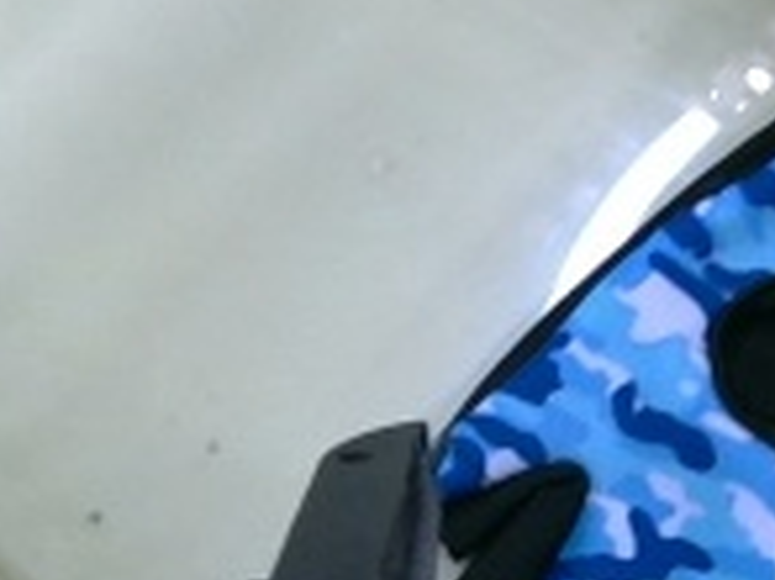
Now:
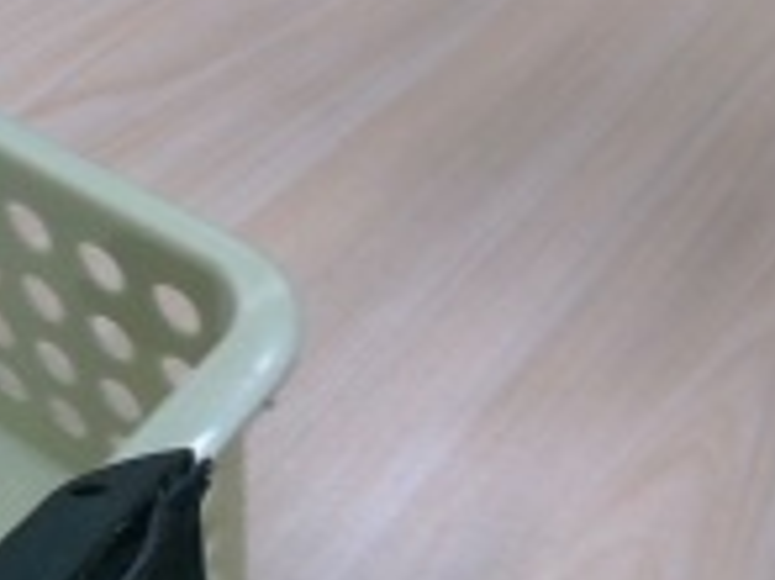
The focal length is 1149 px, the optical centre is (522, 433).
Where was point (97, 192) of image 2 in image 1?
out of view
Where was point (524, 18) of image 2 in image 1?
out of view
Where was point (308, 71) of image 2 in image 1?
out of view
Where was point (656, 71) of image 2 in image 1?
out of view
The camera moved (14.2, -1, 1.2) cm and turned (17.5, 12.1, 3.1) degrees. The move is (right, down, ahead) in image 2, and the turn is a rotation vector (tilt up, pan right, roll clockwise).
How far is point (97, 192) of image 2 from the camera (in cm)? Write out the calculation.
In image 1: out of view, so can't triangulate
Depth ≈ 17.0 cm
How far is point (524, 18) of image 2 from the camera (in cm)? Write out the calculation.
In image 1: out of view, so can't triangulate
Depth ≈ 36.0 cm
